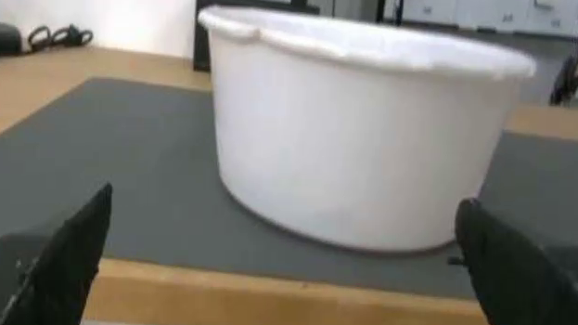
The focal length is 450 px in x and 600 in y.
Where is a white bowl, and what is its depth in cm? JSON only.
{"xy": [357, 130], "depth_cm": 26.2}
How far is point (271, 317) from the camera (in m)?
0.274
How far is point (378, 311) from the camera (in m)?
0.272
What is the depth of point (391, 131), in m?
0.263
